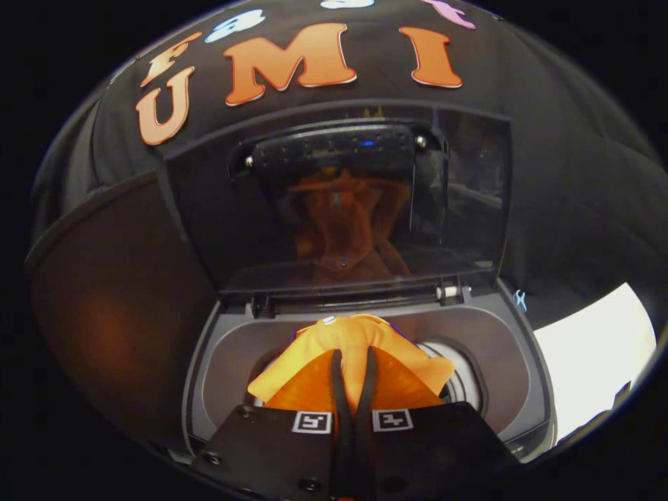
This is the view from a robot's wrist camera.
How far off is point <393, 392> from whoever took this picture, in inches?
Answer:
3.0 inches
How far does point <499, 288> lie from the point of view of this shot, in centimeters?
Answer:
24.6 centimeters
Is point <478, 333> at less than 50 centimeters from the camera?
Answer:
yes
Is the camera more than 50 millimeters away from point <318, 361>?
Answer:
yes
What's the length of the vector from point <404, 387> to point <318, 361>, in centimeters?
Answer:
5.2 centimeters
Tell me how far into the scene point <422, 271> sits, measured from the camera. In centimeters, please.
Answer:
27.5 centimeters
